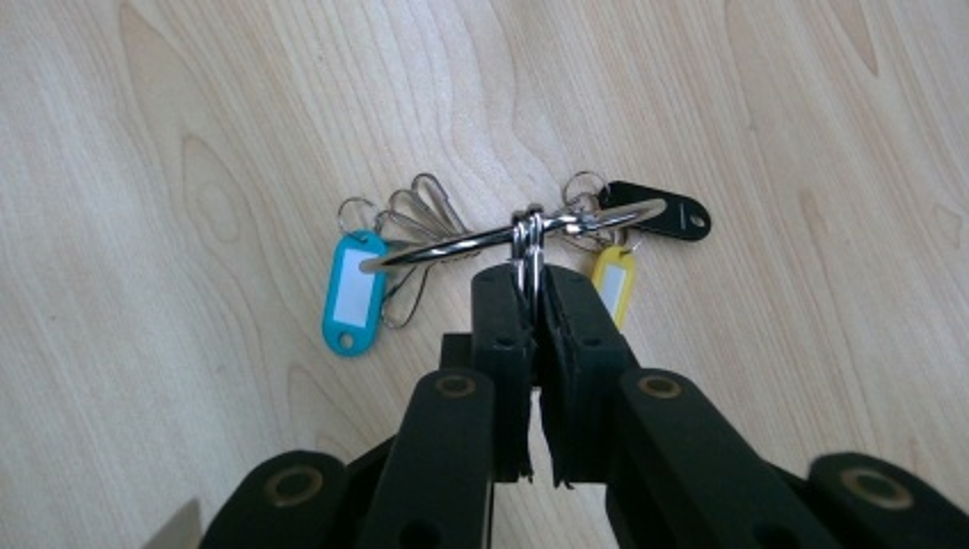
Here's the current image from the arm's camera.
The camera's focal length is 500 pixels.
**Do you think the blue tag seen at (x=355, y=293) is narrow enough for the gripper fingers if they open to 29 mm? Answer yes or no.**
Yes.

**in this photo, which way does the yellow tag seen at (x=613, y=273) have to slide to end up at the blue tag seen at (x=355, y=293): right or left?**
left

